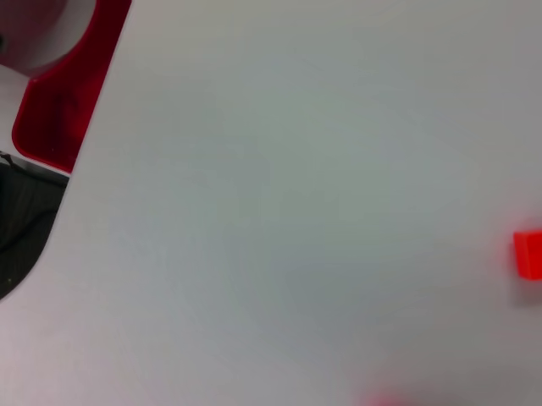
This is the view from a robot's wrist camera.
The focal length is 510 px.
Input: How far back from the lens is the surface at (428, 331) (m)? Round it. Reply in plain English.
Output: From the viewpoint of this photo, the surface at (428, 331) is 0.18 metres away.
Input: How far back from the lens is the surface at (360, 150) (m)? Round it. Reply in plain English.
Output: From the viewpoint of this photo, the surface at (360, 150) is 0.18 metres away.
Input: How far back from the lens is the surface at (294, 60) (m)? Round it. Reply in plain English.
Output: From the viewpoint of this photo, the surface at (294, 60) is 0.18 metres away.
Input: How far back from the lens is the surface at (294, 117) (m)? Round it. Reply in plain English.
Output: From the viewpoint of this photo, the surface at (294, 117) is 0.18 metres away.
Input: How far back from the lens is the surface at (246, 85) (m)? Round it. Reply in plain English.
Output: From the viewpoint of this photo, the surface at (246, 85) is 0.18 metres away.
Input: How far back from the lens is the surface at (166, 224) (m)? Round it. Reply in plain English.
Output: From the viewpoint of this photo, the surface at (166, 224) is 0.18 metres away.
